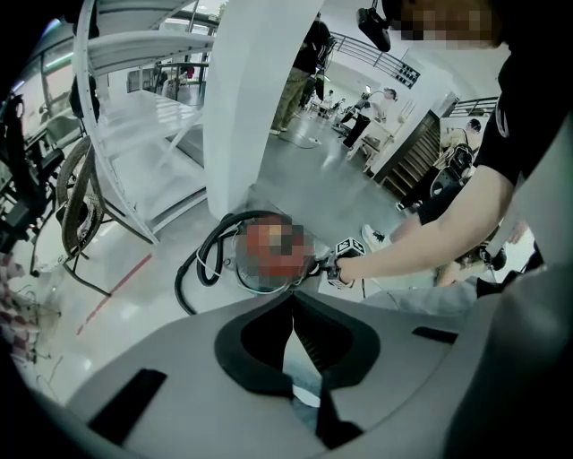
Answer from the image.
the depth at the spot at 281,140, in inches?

approx. 59.7 in

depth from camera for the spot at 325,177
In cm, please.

approx. 131.2 cm

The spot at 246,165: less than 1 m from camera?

yes

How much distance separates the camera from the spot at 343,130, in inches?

approx. 140.8 in

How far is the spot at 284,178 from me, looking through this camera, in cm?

approx. 103.2 cm

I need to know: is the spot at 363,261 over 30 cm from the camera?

yes

